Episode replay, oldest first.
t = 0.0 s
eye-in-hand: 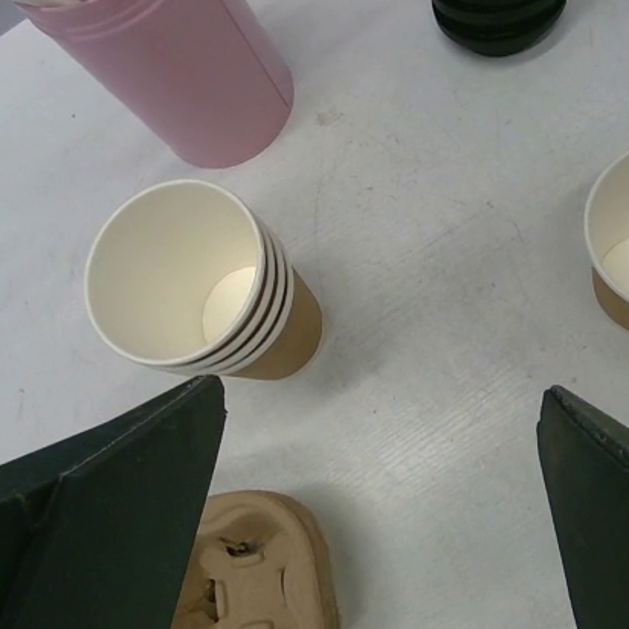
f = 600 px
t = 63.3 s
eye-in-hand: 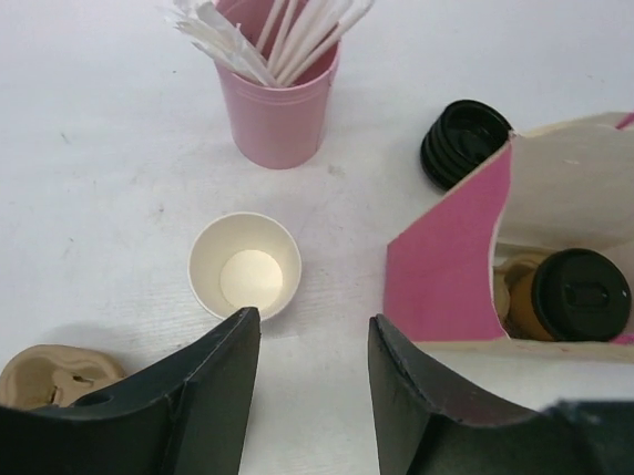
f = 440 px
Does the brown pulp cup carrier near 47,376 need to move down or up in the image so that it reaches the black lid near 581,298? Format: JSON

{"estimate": "up"}

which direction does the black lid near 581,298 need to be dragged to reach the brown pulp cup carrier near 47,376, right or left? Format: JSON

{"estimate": "left"}

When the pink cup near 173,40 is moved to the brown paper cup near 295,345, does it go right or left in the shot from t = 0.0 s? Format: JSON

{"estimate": "right"}

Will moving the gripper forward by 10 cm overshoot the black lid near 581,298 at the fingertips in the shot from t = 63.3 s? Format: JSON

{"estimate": false}

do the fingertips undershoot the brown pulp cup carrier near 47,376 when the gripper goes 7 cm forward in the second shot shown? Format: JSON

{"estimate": true}

